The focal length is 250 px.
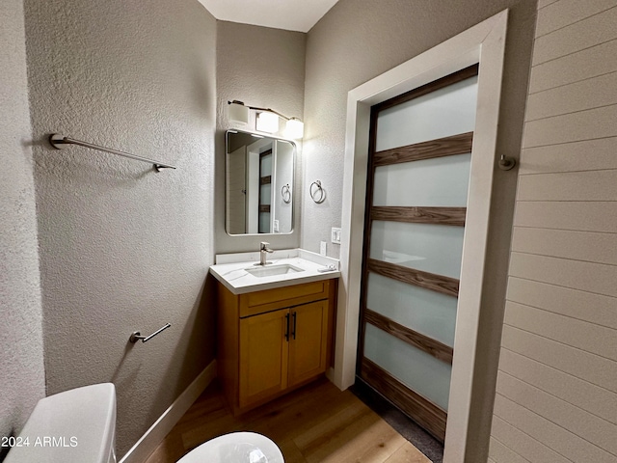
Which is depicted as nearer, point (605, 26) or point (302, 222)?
point (605, 26)

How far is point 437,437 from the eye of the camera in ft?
4.64

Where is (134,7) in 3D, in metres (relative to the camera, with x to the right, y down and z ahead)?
(-0.77, -0.99, 1.11)

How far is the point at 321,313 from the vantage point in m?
1.78

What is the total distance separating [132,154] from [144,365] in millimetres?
1017

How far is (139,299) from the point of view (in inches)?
47.3

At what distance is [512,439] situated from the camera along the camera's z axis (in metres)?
0.98

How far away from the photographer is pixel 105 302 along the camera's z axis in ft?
3.42

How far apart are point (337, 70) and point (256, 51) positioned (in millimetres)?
672

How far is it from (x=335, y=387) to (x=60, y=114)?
2.12 meters

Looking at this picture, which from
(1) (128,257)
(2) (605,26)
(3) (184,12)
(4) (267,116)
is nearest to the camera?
(2) (605,26)

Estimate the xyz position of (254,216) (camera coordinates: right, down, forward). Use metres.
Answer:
(-0.45, -0.12, 2.07)

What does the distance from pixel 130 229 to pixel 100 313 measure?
37 centimetres

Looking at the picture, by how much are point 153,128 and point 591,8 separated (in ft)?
5.65

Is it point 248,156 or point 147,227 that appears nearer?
point 147,227

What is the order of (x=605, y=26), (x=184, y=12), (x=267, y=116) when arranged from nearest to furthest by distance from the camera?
(x=605, y=26) < (x=184, y=12) < (x=267, y=116)

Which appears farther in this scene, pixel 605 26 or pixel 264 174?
pixel 264 174

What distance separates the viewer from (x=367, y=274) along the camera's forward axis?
70.7 inches

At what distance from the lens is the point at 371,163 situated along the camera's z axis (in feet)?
5.71

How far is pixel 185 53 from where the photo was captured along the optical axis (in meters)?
1.45

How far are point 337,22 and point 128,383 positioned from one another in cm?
245

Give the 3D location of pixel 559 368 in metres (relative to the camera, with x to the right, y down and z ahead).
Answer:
(0.87, 0.47, 0.87)

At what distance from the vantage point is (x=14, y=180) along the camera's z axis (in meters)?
0.72
